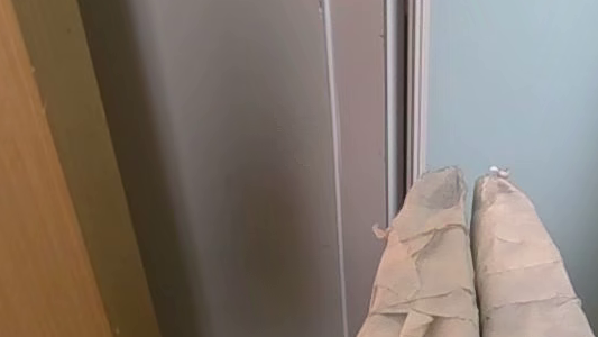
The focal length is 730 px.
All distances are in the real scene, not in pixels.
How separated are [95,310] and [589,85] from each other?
1.612ft

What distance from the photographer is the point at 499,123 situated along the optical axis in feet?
2.25

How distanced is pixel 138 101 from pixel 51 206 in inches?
13.57

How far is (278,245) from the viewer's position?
29.01 inches

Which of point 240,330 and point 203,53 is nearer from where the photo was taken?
point 203,53

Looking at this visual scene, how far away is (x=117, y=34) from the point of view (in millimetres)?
617

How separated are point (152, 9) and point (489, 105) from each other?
1.009 ft

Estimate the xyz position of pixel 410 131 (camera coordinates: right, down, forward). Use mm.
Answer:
(104, -33, 672)

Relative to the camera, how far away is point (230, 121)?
2.159 feet

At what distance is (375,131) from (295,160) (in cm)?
7.8

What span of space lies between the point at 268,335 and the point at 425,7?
1.317 feet

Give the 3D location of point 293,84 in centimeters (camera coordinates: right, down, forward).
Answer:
(-0.2, -7.0, 63.0)

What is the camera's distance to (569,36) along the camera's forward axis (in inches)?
24.81

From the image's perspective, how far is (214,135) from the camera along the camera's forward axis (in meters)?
0.67

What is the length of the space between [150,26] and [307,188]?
0.20 m

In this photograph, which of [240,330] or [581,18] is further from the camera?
[240,330]

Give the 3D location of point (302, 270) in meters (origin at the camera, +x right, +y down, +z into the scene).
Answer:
(0.006, 0.104, 0.750)

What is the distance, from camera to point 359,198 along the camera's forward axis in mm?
694

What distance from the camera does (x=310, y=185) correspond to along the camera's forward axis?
689mm

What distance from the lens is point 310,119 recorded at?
2.122 ft
